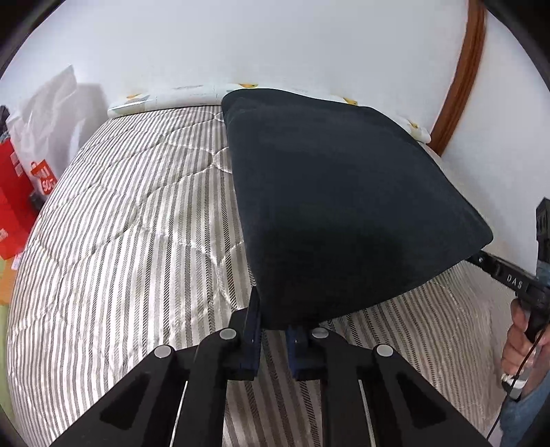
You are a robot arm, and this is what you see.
Quick one: the dark navy garment located at (337, 206) nearer the lens than the striped quilted bed cover located at (131, 241)? Write 1 for yes and 0 for no. 1
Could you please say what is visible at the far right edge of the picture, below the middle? A hand holding a black device
Is the distance from the camera to the spot at pixel (336, 220) smaller than the distance from the camera to the spot at pixel (379, 79)? Write 1 for yes and 0 for no. 1
If I'm looking through this camera, how far away is the spot at pixel (287, 230)? Round it. Seen from the camera, the spot at pixel (287, 230) lies at a depth of 11 centimetres.
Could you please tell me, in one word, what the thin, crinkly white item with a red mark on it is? Bag
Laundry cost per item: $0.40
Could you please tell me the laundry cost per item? $0.40 per item
Of the spot at pixel (336, 305) and the spot at pixel (421, 121), which has the smaller depth? Between the spot at pixel (421, 121) and the spot at pixel (336, 305), the nearer to the camera turns out to be the spot at pixel (336, 305).
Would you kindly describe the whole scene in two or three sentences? A dark piece of fabric is being held over a bed with a striped, quilted cover, with black gripper jaws at the bottom of the view. On the right, a person's hand is holding another black device near the edge of the fabric. A white bag and something red are at the left, and a pale wall is behind the bed.
